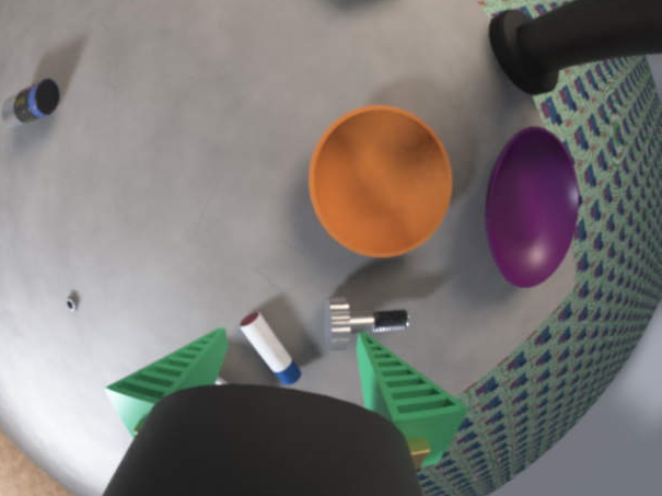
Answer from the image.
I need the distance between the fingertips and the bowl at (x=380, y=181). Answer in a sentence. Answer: It measures 0.120 m.
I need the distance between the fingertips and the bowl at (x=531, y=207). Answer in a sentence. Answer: It measures 0.244 m.
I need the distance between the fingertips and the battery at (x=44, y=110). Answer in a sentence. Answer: It measures 0.264 m.
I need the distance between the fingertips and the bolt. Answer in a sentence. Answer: It measures 0.069 m.
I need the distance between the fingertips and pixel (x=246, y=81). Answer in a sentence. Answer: It measures 0.165 m.
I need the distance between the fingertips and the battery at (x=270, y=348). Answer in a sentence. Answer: It measures 0.074 m.
